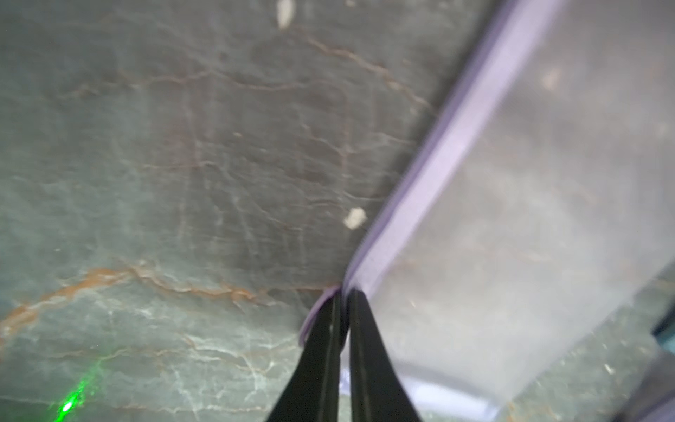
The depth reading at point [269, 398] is 120 mm.
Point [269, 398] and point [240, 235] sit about 90 mm from each other.
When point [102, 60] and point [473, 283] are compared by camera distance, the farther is point [473, 283].
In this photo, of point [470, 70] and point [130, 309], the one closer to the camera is point [470, 70].
